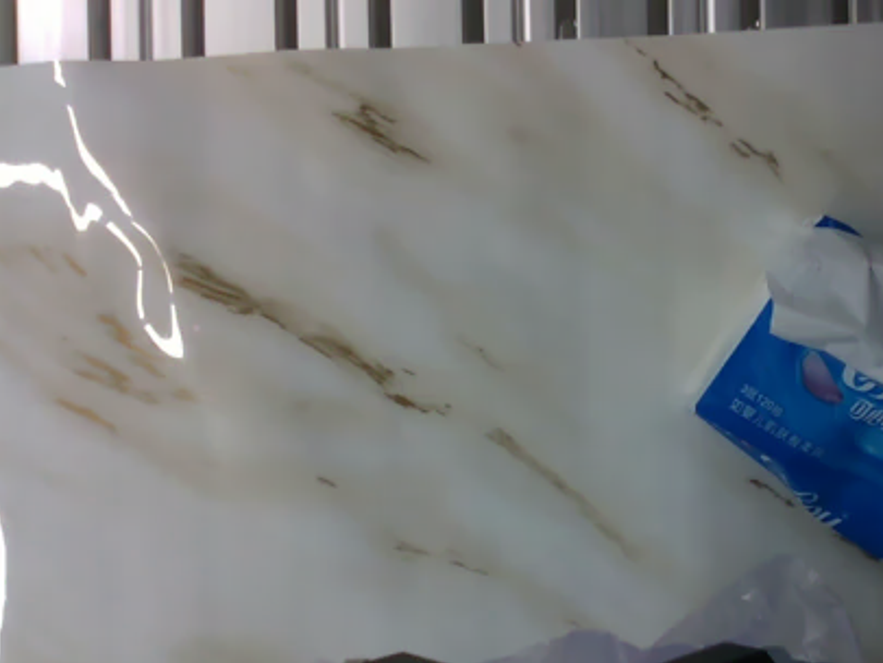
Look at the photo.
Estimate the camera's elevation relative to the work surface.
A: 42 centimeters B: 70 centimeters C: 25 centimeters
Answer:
A: 42 centimeters
